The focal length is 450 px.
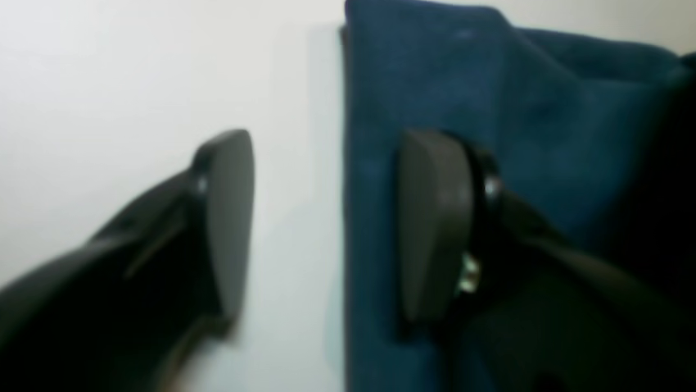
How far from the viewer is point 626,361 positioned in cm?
5.8

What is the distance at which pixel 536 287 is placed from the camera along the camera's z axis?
75mm

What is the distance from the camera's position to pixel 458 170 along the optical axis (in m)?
0.084

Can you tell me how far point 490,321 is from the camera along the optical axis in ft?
0.287

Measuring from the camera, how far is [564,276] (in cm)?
6.9

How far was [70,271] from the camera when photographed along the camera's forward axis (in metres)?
0.061

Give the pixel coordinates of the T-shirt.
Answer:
[534, 93]

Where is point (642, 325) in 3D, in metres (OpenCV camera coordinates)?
(0.037, 0.016, 0.057)

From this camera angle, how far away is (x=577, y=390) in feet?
0.219

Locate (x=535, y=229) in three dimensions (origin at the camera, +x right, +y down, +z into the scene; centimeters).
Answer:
(3.3, 0.6, 8.1)

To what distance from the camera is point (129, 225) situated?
0.076 metres
